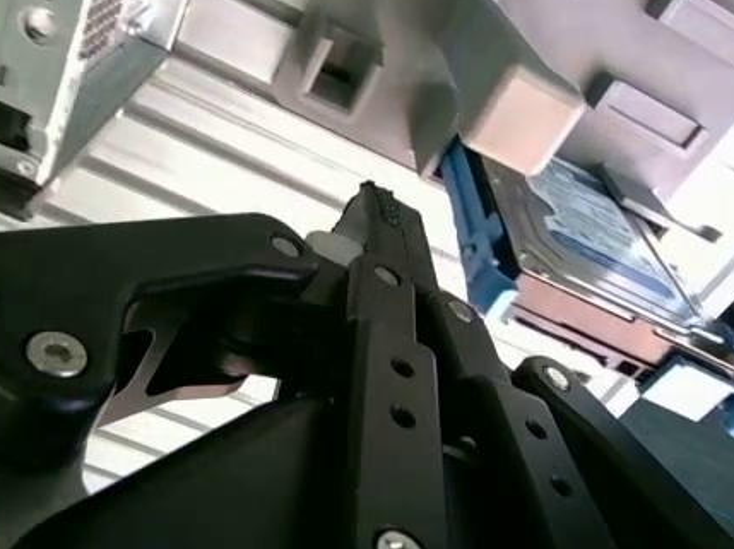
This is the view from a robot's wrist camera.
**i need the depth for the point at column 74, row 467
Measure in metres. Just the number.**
0.075

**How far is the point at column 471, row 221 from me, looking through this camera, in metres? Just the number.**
0.261

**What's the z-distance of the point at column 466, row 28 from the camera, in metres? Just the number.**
0.287

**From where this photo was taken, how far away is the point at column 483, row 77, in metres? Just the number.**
0.218

